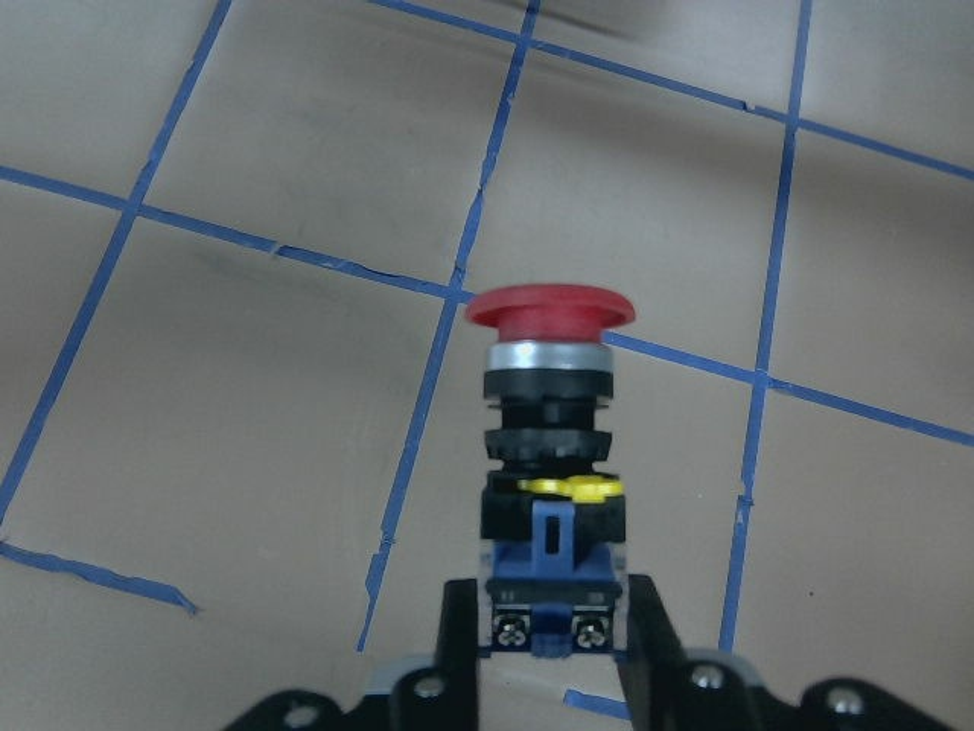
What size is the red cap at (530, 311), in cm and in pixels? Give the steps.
Actual size: about 3.7 cm
Endpoints: (466, 311), (633, 313)
Apparent size = sqrt((633 - 466)^2 + (313 - 311)^2) = 167 px
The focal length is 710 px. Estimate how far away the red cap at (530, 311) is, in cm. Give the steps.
Depth = focal length * actual size / apparent size = 710 * 3.7 / 167 = 15.7 cm
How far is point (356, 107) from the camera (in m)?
0.524
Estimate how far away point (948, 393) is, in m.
0.532
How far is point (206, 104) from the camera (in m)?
0.511
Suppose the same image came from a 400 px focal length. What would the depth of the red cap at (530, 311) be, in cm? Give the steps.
Depth = focal length * actual size / apparent size = 400 * 3.7 / 167 = 8.9 cm
